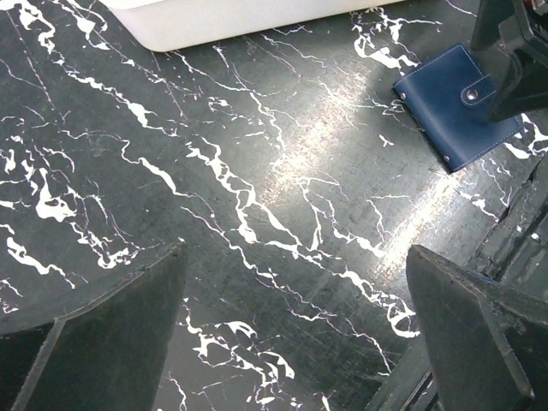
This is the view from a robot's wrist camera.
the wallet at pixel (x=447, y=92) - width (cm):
8.0
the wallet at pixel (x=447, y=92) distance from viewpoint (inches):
13.7
